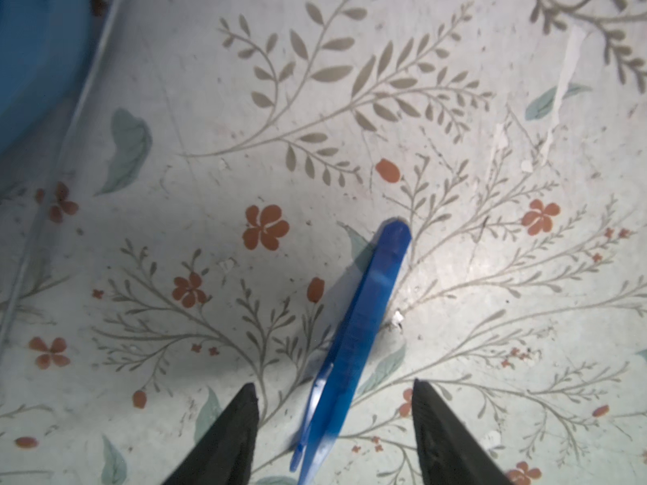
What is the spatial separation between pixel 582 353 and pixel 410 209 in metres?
0.10

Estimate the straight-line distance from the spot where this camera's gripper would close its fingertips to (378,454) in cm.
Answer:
5.5

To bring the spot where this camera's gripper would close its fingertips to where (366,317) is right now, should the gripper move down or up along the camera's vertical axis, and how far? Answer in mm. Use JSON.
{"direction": "up", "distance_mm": 26}

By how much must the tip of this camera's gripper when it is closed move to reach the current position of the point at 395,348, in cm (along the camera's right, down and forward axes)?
(2.7, -1.0, 1.8)

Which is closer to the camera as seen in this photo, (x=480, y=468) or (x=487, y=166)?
(x=480, y=468)

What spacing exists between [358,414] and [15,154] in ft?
0.50

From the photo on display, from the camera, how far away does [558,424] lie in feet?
0.41

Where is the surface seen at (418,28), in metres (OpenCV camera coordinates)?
(0.031, -0.064, 0.086)

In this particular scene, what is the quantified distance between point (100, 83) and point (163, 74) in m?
0.02

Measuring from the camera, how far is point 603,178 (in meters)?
0.10

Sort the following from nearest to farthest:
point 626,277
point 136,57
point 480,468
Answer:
point 480,468, point 136,57, point 626,277

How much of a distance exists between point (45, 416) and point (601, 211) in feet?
0.76

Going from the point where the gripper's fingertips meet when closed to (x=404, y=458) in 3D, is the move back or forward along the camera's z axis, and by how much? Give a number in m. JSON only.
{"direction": "forward", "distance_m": 0.032}

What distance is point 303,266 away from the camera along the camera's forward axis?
10.3cm

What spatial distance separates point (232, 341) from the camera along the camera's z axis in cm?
10.9

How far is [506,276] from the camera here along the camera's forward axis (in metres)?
0.11

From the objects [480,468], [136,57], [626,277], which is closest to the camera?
[480,468]

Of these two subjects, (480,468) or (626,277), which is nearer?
(480,468)

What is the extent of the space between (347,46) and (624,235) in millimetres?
127

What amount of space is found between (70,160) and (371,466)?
16.4 cm

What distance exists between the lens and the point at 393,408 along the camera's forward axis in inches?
4.69

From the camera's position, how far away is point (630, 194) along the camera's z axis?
10.0 cm

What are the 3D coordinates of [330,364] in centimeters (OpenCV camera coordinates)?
(0.3, 4.6, 11.0)

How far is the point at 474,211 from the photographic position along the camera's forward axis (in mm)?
100

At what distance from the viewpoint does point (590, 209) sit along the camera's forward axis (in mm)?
101

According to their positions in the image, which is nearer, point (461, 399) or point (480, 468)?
point (480, 468)

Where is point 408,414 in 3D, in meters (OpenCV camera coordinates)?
(0.038, 0.072, 0.120)
